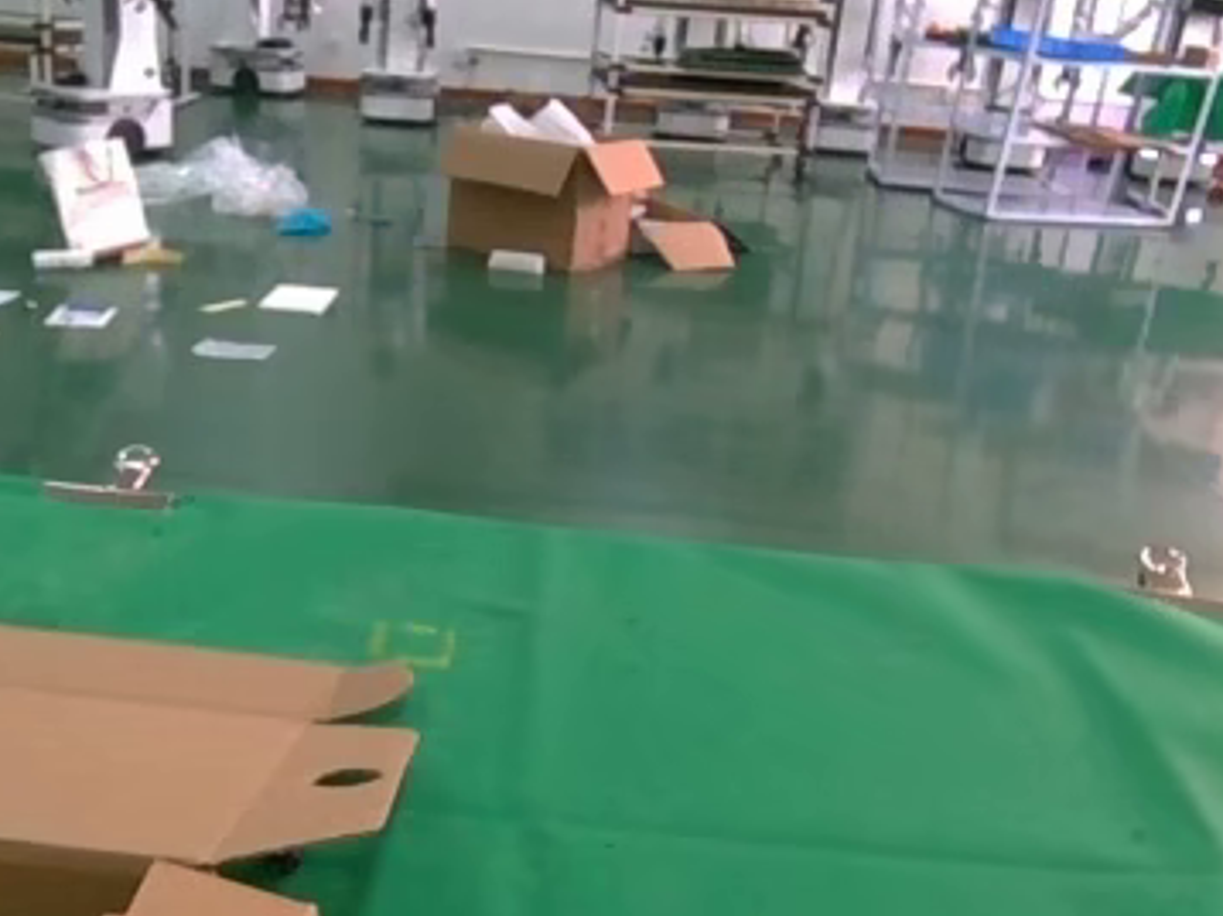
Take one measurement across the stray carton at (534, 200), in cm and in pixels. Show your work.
Physical size ≈ 56.8 cm
Edges: (453, 193), (633, 209)
Apparent size = √((633 - 453)² + (209 - 193)²) = 181 px
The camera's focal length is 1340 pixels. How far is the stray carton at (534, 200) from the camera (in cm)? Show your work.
Distance from the camera = focal length × physical size / apparent size = 1340 × 56.8 / 181 = 420.5 cm
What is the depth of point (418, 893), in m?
0.465
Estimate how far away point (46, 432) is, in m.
2.821
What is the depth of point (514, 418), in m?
3.091
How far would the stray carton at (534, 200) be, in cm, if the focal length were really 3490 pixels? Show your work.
Distance from the camera = focal length × physical size / apparent size = 3490 × 56.8 / 181 = 1095.2 cm
